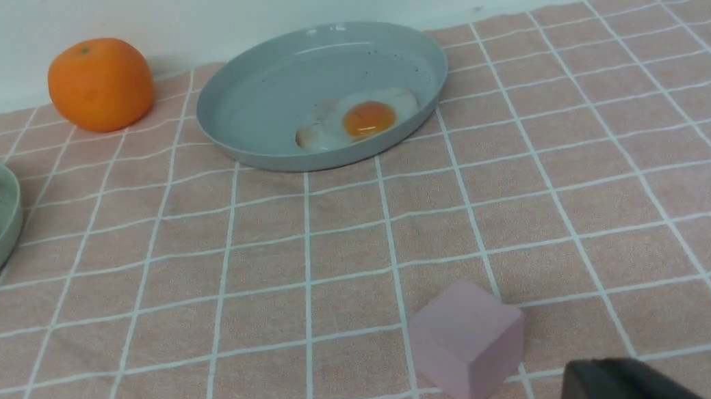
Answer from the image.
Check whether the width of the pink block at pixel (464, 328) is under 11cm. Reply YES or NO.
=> YES
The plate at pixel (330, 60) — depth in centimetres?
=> The camera is 51.8cm from the plate at pixel (330, 60).
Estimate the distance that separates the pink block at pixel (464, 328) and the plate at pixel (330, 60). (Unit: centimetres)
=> Around 33.7cm.
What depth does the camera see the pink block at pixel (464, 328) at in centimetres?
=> 25.0cm or so.
